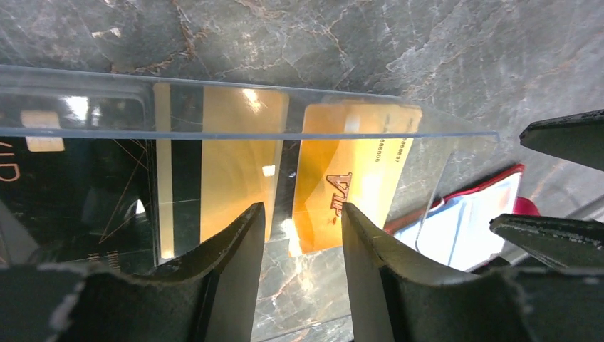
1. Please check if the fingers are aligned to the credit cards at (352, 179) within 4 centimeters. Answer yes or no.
Yes.
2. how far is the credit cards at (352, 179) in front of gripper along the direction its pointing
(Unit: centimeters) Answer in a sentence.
Measured along the approach axis, the fingertips are short of the credit cards at (352, 179) by 2.3 centimeters.
